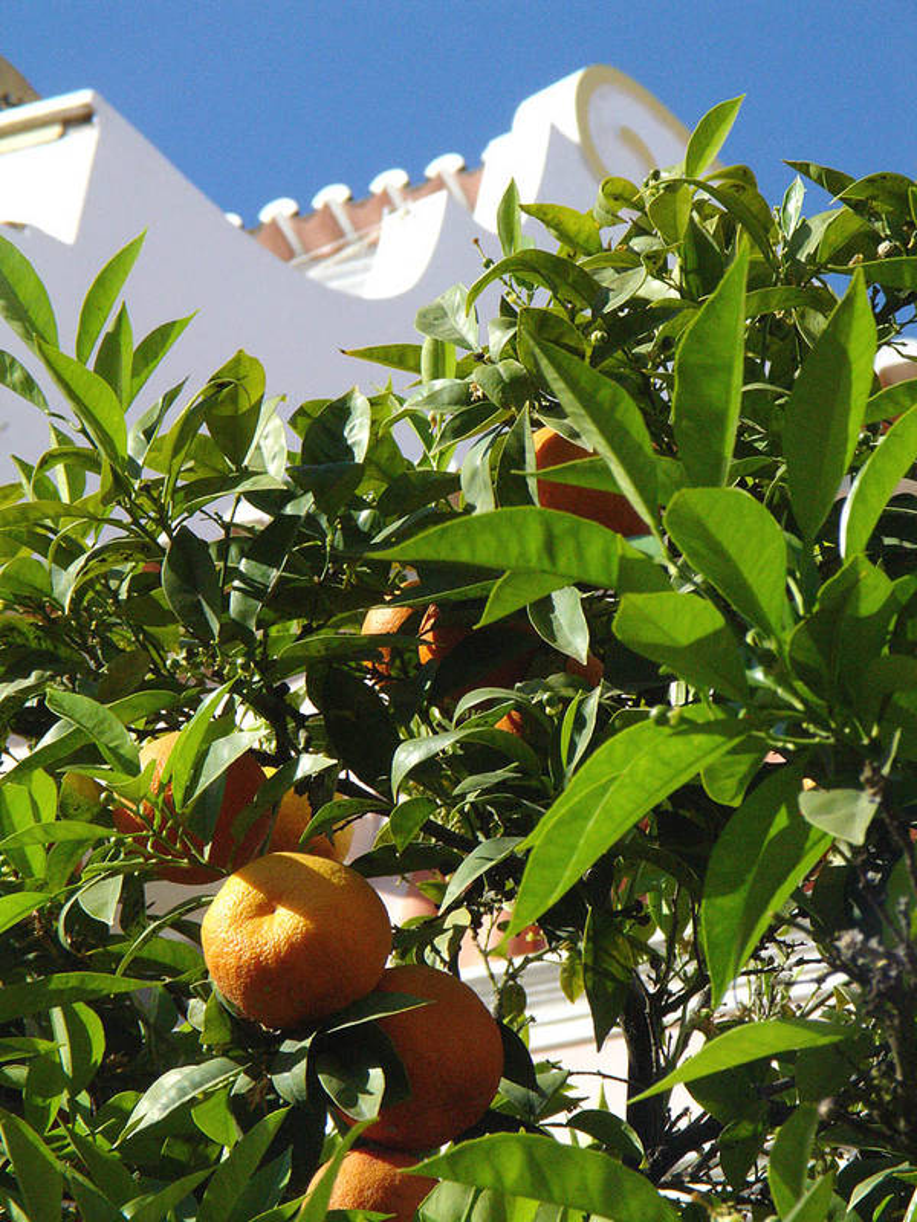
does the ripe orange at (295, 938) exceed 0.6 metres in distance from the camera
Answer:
Yes.
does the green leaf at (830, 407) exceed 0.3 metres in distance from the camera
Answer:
Yes.
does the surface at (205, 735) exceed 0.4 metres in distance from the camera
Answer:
Yes.
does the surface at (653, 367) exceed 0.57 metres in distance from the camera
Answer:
Yes.
